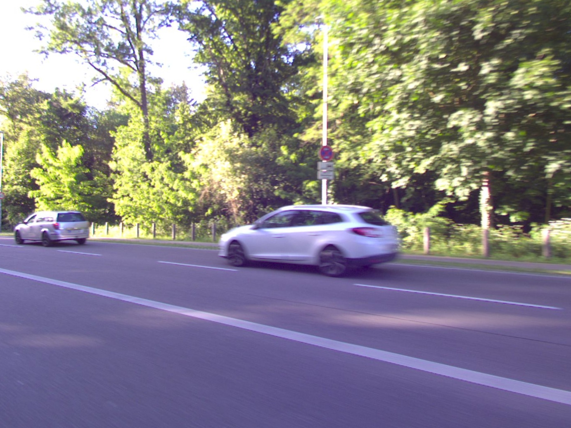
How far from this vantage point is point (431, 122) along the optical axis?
13.0m

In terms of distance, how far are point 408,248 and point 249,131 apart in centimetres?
1935

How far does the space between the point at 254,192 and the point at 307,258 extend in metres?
13.6

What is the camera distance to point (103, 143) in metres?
38.3

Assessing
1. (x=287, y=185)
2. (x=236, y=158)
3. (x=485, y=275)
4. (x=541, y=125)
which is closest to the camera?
(x=485, y=275)

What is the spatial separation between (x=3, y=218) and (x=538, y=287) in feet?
140

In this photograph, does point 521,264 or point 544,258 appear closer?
point 521,264

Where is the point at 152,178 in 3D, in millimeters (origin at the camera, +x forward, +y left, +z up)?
(25661, 8517, 2215)

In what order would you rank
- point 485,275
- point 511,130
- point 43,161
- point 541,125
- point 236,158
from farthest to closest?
point 43,161, point 236,158, point 541,125, point 511,130, point 485,275

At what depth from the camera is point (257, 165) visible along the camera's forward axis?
21911mm

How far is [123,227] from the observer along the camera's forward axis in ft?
99.9

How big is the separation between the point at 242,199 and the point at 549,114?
548 inches

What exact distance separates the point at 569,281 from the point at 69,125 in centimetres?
3963

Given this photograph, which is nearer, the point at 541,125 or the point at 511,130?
the point at 511,130

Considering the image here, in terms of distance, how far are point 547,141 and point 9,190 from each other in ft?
127

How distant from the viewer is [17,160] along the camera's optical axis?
34658mm

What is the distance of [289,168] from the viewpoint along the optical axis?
68.3 feet

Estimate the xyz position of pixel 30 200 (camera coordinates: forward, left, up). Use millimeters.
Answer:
(34615, 22521, 1137)

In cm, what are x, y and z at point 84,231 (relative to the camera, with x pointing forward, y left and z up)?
(1532, 775, -67)

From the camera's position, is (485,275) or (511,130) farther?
(511,130)

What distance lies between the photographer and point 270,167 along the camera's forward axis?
2140 centimetres

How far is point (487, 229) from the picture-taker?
43.5ft

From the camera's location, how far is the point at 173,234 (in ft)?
71.5
